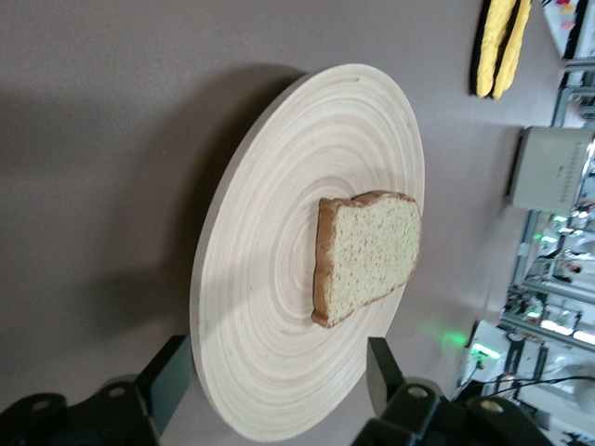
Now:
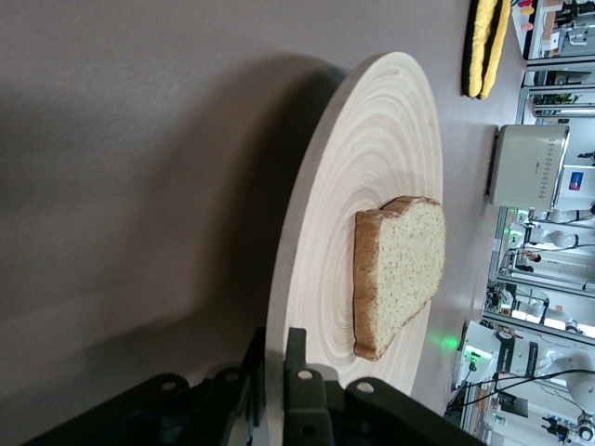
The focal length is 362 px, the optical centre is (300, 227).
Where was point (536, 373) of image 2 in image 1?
[543, 377]
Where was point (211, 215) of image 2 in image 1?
[193, 182]
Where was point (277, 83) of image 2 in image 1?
[255, 82]
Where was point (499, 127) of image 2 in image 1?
[525, 128]
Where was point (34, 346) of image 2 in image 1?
[59, 255]
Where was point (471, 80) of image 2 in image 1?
[479, 81]
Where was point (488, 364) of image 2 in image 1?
[495, 364]
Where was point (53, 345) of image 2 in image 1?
[71, 258]
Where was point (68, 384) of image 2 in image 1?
[80, 287]
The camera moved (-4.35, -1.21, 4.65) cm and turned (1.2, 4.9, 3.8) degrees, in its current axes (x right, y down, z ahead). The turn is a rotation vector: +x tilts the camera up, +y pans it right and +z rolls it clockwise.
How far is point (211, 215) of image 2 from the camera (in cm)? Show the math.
Same point in image 1: (193, 182)
Lens distortion: small
Without the rotation = (193, 182) rotated by (-1.2, -4.9, -3.8) degrees = (156, 197)
Shift in x = 156 − 211 = -55 px
Pixels from centre = 156 − 300 = -144 px
Depth = (focal length × move right − pixels from centre × move ahead) ÷ shift = (362 × (-4.35) − (-144) × 4.65) ÷ (-55) = (-1574.7 − (-669.6)) ÷ (-55) = -905.1 ÷ (-55) = 16.5 cm
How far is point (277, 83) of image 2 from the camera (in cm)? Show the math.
Same point in image 1: (255, 82)
Lens distortion: small
Without the rotation = (255, 82) rotated by (-1.2, -4.9, -3.8) degrees = (214, 93)
Shift in x = 214 − 277 = -63 px
Pixels from centre = 214 − 300 = -86 px
Depth = (focal length × move right − pixels from centre × move ahead) ÷ shift = (362 × (-4.35) − (-86) × 4.65) ÷ (-63) = (-1574.7 − (-399.9)) ÷ (-63) = -1174.8 ÷ (-63) = 18.6 cm
